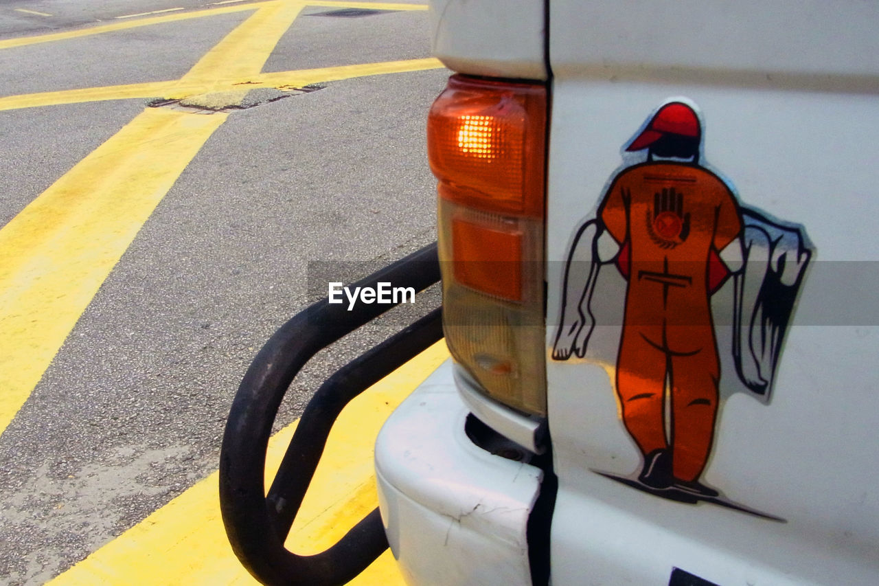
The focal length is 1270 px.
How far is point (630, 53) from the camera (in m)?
1.245
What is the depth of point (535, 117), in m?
1.325
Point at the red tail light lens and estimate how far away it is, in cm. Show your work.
Position in the image: (493, 231)
Endpoints: (483, 81), (509, 406)
Size in the image = sqrt((509 - 483)^2 + (406 - 81)^2) = 326 px
True size: about 36.1 cm
Depth = focal length * true size / size in the image = 1270 * 36.1 / 326 = 140.6 cm
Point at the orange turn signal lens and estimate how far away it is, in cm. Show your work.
Position in the image: (489, 143)
Endpoints: (470, 78), (510, 212)
Size in the image = sqrt((510 - 470)^2 + (212 - 78)^2) = 140 px
True size: about 15.1 cm
Depth = focal length * true size / size in the image = 1270 * 15.1 / 140 = 137.0 cm
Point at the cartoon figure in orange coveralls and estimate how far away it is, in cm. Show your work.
Position in the image: (676, 294)
Endpoints: (676, 498), (680, 100)
Size in the image = sqrt((680 - 676)^2 + (498 - 100)^2) = 398 px
True size: about 40.0 cm
Depth = focal length * true size / size in the image = 1270 * 40.0 / 398 = 127.6 cm
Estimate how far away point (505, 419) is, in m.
1.490
